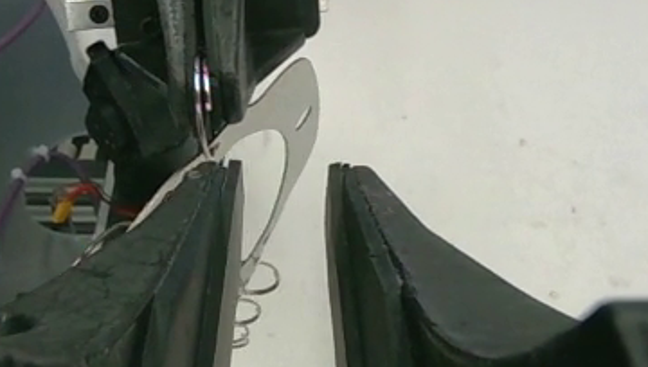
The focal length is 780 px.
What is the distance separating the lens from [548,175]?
0.628 meters

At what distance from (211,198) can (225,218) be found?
1.1cm

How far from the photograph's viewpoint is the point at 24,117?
25.33 inches

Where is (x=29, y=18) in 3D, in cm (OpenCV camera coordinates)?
(-27.6, -15.4, 71.0)

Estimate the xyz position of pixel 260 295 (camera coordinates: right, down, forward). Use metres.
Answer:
(-0.045, 0.077, 0.559)

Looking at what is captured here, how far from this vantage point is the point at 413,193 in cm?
61.5

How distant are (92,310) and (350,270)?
50 mm

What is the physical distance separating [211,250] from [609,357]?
3.42 inches

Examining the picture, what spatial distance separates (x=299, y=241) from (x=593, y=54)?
1.086 ft

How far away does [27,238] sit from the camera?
576mm

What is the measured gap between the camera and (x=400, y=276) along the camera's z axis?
0.302ft

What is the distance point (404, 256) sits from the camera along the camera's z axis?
98mm

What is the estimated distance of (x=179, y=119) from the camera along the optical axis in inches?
6.31

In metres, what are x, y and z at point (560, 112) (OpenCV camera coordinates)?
(0.201, -0.062, 0.668)

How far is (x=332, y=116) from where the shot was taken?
657 millimetres

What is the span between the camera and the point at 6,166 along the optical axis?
0.613 metres

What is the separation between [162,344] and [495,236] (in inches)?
21.03
